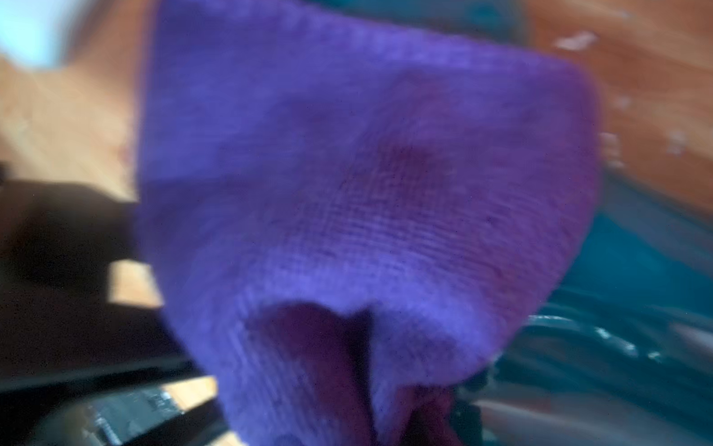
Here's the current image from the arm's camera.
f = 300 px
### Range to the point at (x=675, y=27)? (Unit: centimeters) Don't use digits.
Ten centimetres.

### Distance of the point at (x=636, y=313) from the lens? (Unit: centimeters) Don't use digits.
Ten centimetres.

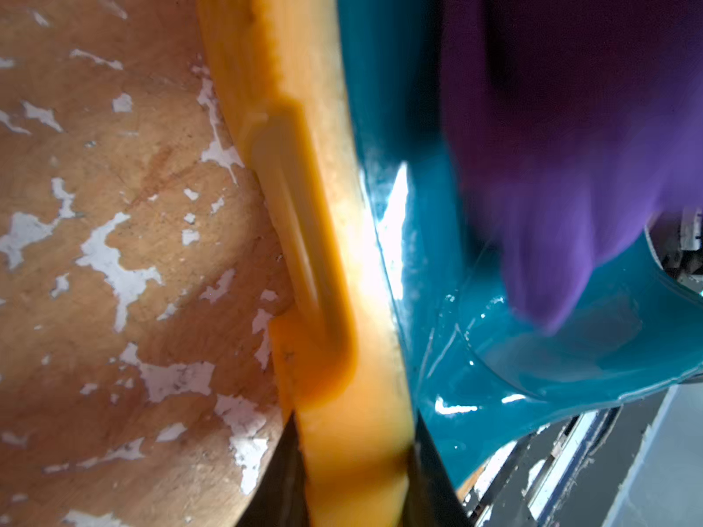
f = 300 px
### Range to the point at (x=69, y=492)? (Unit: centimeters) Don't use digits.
Ten centimetres.

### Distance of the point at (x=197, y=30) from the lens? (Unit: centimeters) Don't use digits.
Ten centimetres.

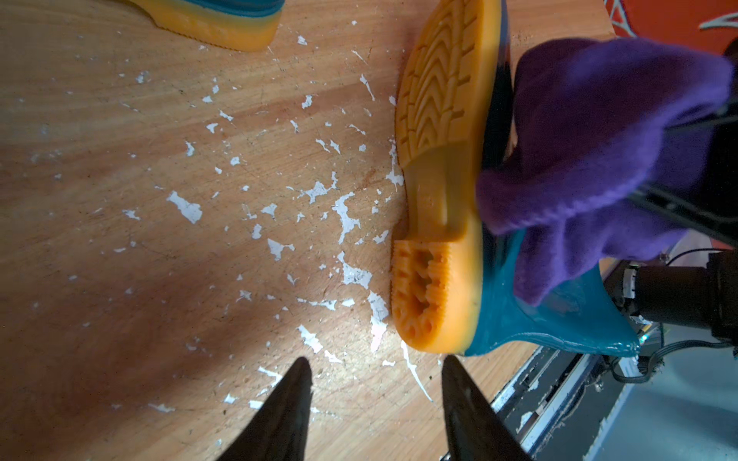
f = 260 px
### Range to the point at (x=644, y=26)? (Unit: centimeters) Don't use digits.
Forty-four centimetres.

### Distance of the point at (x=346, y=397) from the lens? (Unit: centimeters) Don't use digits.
Seventeen centimetres.

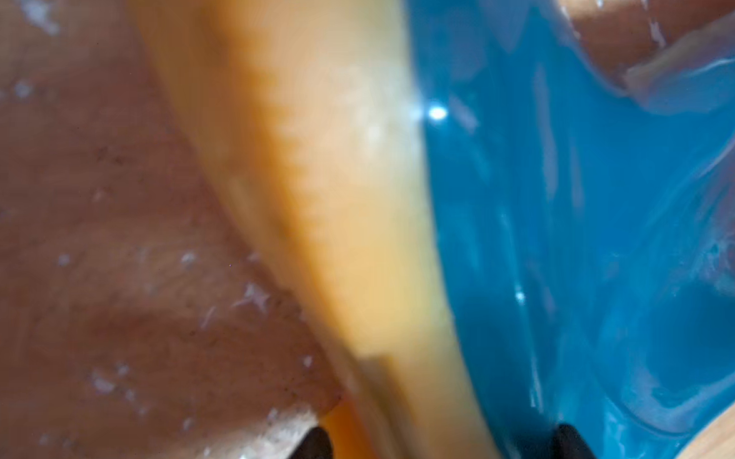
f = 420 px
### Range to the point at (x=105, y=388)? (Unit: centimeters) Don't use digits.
Eleven centimetres.

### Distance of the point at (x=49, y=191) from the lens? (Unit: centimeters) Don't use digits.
Ten centimetres.

